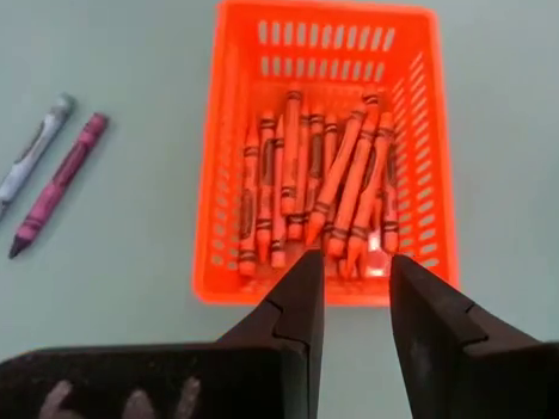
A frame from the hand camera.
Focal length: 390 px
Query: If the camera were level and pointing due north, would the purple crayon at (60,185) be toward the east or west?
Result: West
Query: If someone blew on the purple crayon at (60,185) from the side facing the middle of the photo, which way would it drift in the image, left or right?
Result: Left
